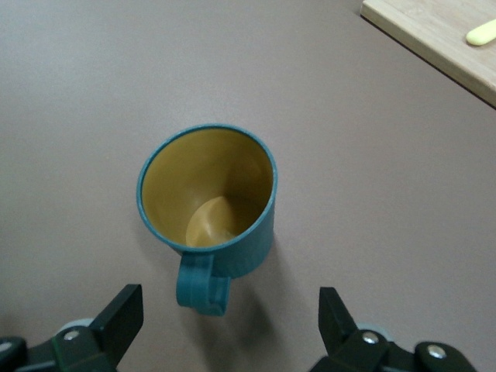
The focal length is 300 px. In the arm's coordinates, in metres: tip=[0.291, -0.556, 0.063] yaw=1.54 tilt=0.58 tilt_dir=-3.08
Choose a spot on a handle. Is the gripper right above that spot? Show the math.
Handle: pixel (200, 291)
Going straight down, the gripper lands at: (243, 315)
Offset right in the image ≈ -0.015 m
Offset up in the image ≈ 0.005 m
Image right, in the arm's axes = (cos(yaw), sin(yaw)) = (cos(1.54), sin(1.54)) = (0.031, 1.000)
Image up, in the arm's axes = (-sin(yaw), cos(yaw)) = (-1.000, 0.031)
Move = offset right × image right + offset up × image up = -0.015 × (0.031, 1.000) + 0.005 × (-1.000, 0.031) = (-0.005, -0.015) m
New position = tip + move = (0.291, -0.556) + (-0.005, -0.015) = (0.286, -0.571) m
Length of the move = √((-0.005)² + (-0.015)²) = 0.016 m
Lined up (within 0.02 m)? 0.016 < 0.02, so yes
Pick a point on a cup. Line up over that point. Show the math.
Cup: pixel (205, 193)
Going straight down, the gripper lands at: (243, 315)
Offset right in the image ≈ -0.030 m
Offset up in the image ≈ 0.095 m
Image right, in the arm's axes = (cos(yaw), sin(yaw)) = (cos(1.54), sin(1.54)) = (0.031, 1.000)
Image up, in the arm's axes = (-sin(yaw), cos(yaw)) = (-1.000, 0.031)
Move = offset right × image right + offset up × image up = -0.030 × (0.031, 1.000) + 0.095 × (-1.000, 0.031) = (-0.096, -0.027) m
New position = tip + move = (0.291, -0.556) + (-0.096, -0.027) = (0.195, -0.583) m
Length of the move = √((-0.096)² + (-0.027)²) = 0.100 m
Lined up before moving (within 0.02 m)? 0.100 ≥ 0.02, so no
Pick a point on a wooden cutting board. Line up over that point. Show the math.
Wooden cutting board: pixel (432, 27)
Going straight down, the gripper lands at: (243, 315)
Offset right in the image ≈ 0.221 m
Offset up in the image ≈ 0.299 m
Image right, in the arm's axes = (cos(yaw), sin(yaw)) = (cos(1.54), sin(1.54)) = (0.031, 1.000)
Image up, in the arm's axes = (-sin(yaw), cos(yaw)) = (-1.000, 0.031)
Move = offset right × image right + offset up × image up = 0.221 × (0.031, 1.000) + 0.299 × (-1.000, 0.031) = (-0.292, 0.230) m
New position = tip + move = (0.291, -0.556) + (-0.292, 0.230) = (-0.001, -0.326) m
Length of the move = √((-0.292)² + 0.230²) = 0.372 m
Lined up before moving (within 0.02 m)? 0.372 ≥ 0.02, so no
